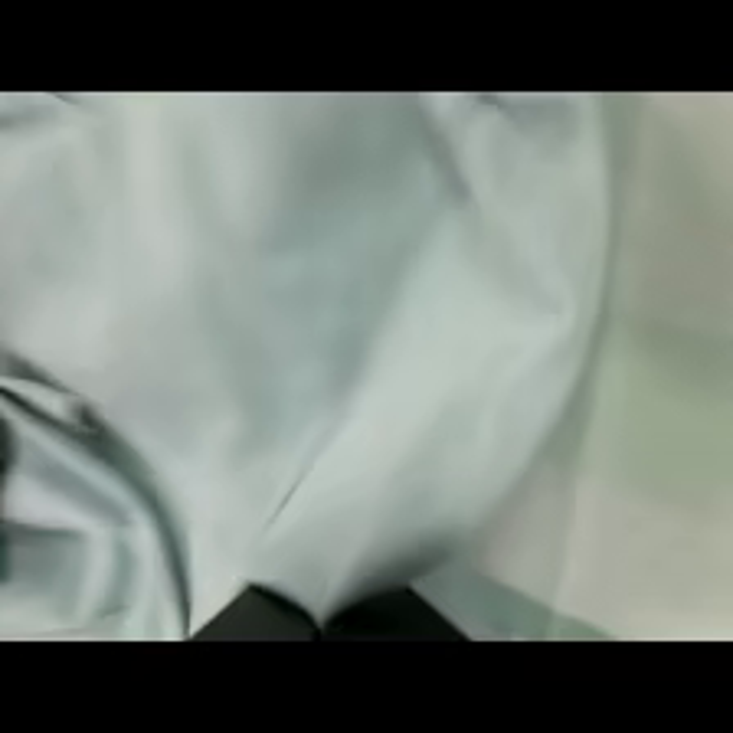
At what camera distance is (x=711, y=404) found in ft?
0.488

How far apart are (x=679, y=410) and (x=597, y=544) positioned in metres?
0.042

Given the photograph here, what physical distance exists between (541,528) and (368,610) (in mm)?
68

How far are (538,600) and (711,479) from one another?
62 millimetres

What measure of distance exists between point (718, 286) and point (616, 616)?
85 millimetres

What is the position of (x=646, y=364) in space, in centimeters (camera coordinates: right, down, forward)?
(6.8, -0.9, 15.6)

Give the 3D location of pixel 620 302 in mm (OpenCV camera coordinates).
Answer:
(62, -22, 155)

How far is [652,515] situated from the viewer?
0.166m

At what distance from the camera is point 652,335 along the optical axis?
5.99 inches

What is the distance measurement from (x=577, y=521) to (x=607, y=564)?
0.038 ft

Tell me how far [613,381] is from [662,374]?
0.036ft

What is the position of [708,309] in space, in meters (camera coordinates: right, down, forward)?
(0.074, -0.018, 0.142)

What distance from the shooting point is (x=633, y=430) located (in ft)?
0.533

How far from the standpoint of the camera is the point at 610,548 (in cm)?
17.7

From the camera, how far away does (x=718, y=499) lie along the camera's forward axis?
6.09 inches

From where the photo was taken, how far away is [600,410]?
0.167 metres

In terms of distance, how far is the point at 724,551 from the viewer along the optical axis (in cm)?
15.8

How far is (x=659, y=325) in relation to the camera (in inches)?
5.92
